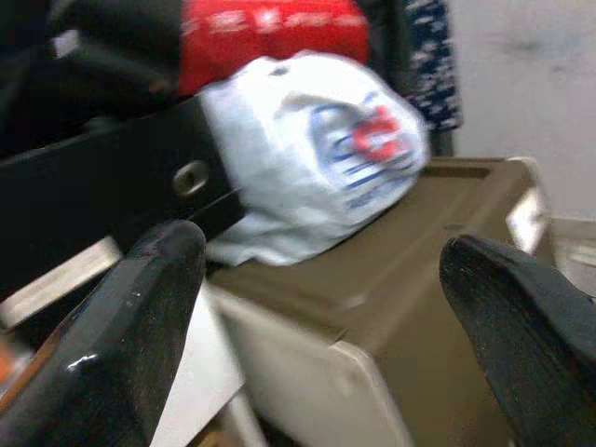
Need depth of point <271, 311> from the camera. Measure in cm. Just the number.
33.4
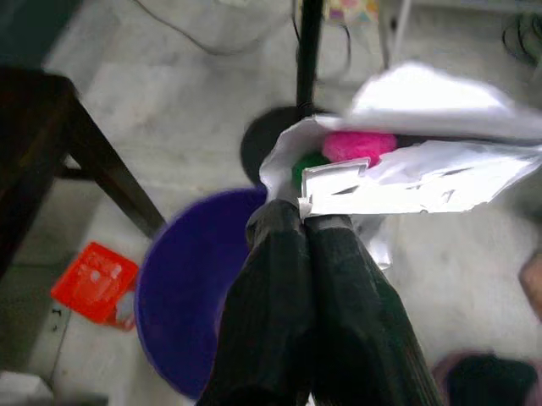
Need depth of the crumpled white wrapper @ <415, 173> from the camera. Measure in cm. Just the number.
8.8
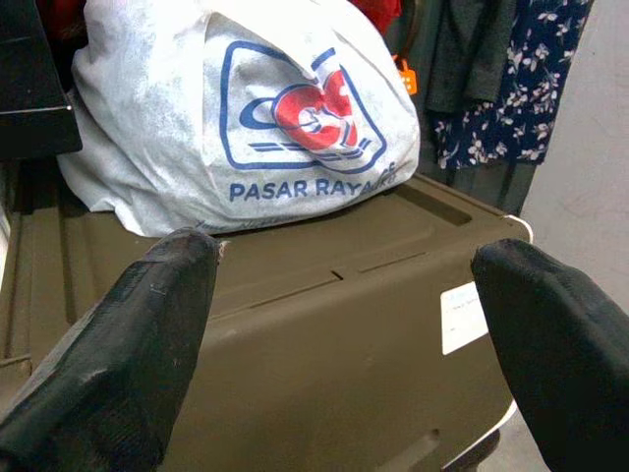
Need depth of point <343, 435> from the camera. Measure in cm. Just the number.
27.1
